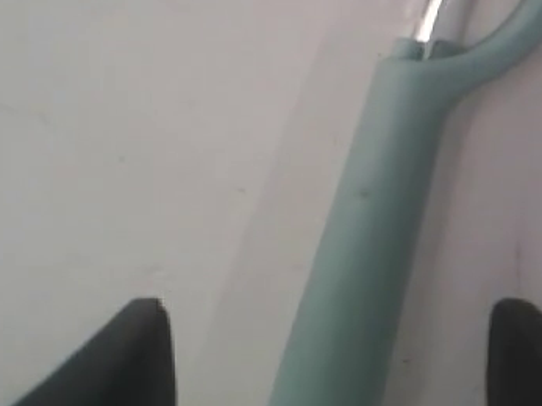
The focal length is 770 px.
1. What's the range from the camera to the pale teal peeler at x=375, y=239?
1) 15.7cm
2) 29.0cm
1)
2. Estimate the camera's range to the spot at pixel x=271, y=131.
1) 16.6cm
2) 10.0cm
1)
3. What's the camera depth reading for the spot at pixel x=288, y=22?
1) 32.5cm
2) 8.0cm
3) 4.0cm
4) 16.1cm
4)
4. Who's farther from the camera here, the spot at pixel x=166, y=3 or the spot at pixel x=136, y=375?
1) the spot at pixel x=136, y=375
2) the spot at pixel x=166, y=3
2)
5. How far back from the lens is the spot at pixel x=177, y=372?
1) 32.8cm
2) 9.6cm
3) 17.7cm
3)
6. What's the depth of the spot at pixel x=167, y=366 in this frame?
1) 12.0cm
2) 3.4cm
3) 6.4cm
1)
7. Guess how far the spot at pixel x=91, y=142 is from the lens.
1) 11.6cm
2) 16.7cm
2)
